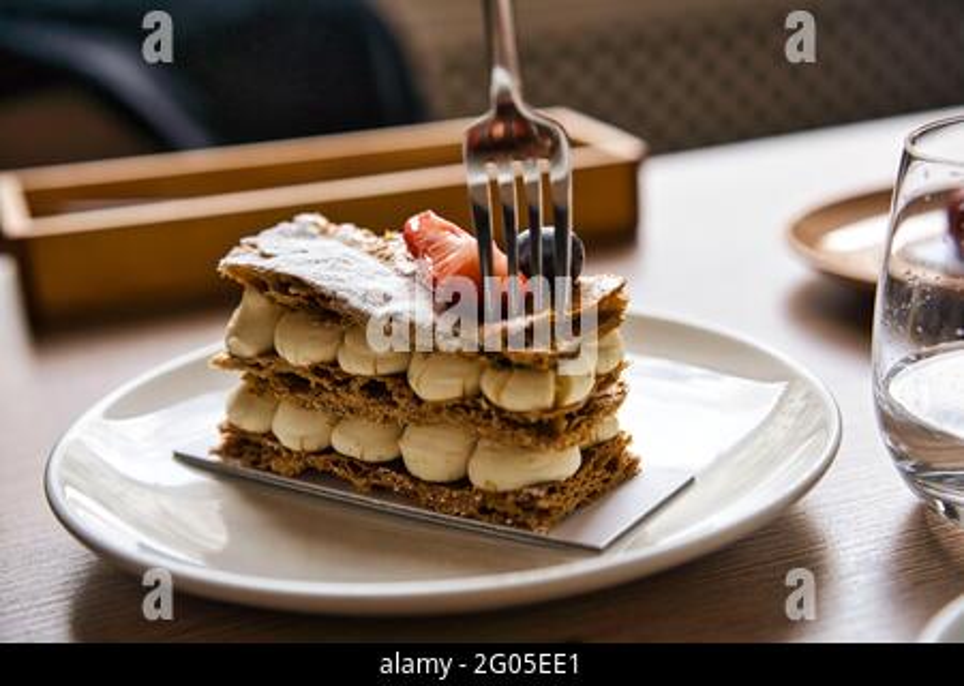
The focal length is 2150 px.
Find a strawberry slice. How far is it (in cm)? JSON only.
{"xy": [448, 249], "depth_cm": 59.3}
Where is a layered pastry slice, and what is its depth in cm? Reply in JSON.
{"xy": [416, 384], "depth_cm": 57.3}
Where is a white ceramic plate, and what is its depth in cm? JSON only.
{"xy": [420, 560], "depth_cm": 54.6}
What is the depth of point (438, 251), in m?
0.595
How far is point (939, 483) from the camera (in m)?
0.542
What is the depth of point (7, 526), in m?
0.587
